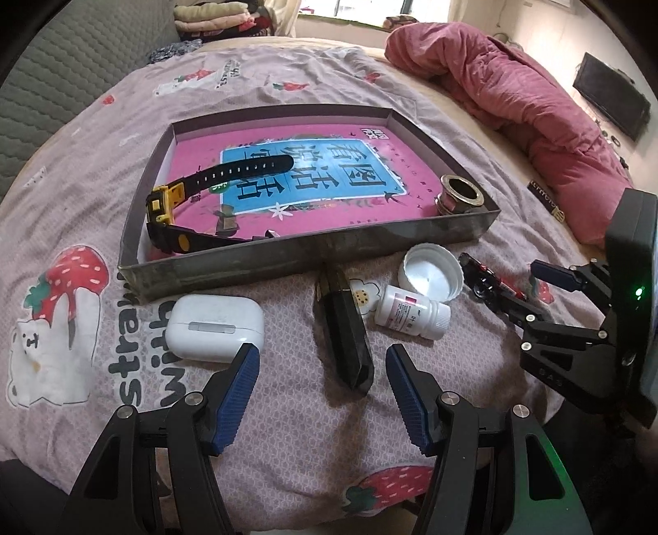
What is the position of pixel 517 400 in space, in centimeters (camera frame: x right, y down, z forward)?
(14.6, 9.0, 13.6)

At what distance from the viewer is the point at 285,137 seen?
0.852ft

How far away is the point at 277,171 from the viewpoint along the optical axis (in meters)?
0.214

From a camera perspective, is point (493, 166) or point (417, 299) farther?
point (493, 166)

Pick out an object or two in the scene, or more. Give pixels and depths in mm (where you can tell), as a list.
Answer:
- dark tray [313, 247]: 153 mm
- pill bottle [411, 315]: 150 mm
- white earbud case [214, 325]: 130 mm
- white cap [430, 276]: 185 mm
- brass ring [461, 200]
- yellow-and-black watch [165, 214]: 133 mm

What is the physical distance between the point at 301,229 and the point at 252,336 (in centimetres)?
8.8

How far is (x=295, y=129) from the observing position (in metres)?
0.275

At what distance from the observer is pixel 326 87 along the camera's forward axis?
0.391 metres

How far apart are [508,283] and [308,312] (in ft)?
0.582

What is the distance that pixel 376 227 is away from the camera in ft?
0.505

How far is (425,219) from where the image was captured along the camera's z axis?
162 millimetres

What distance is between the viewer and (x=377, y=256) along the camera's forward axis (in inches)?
7.33

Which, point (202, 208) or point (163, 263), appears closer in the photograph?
point (163, 263)

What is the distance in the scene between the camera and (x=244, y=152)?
0.237 meters

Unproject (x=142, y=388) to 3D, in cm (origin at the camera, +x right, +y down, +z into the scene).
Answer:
(-10.8, 6.3, 11.1)

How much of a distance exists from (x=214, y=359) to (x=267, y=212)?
0.117 meters

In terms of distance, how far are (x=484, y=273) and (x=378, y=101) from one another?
41.5 centimetres

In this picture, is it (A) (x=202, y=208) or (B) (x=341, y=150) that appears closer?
(A) (x=202, y=208)
